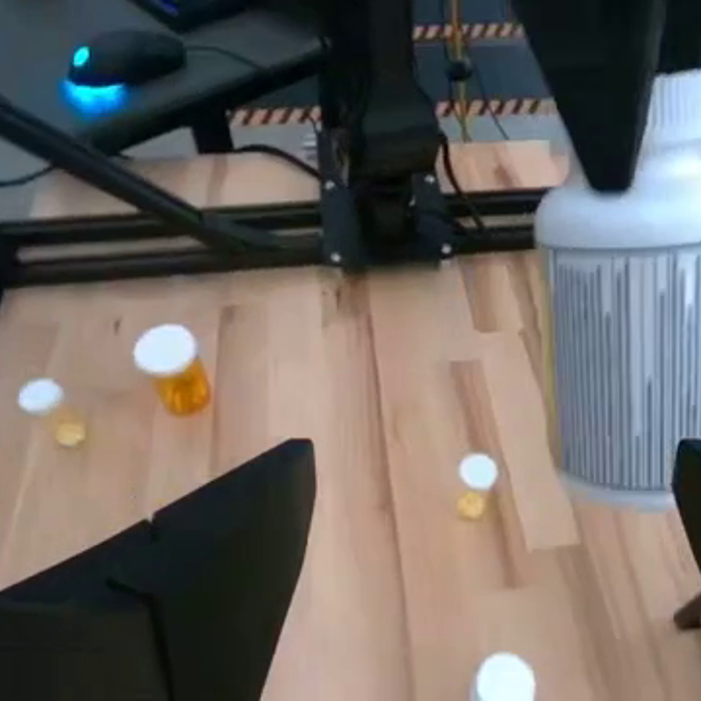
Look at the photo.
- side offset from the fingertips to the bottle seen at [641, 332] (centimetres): right by 5
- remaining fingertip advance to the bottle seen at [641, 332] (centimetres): 8
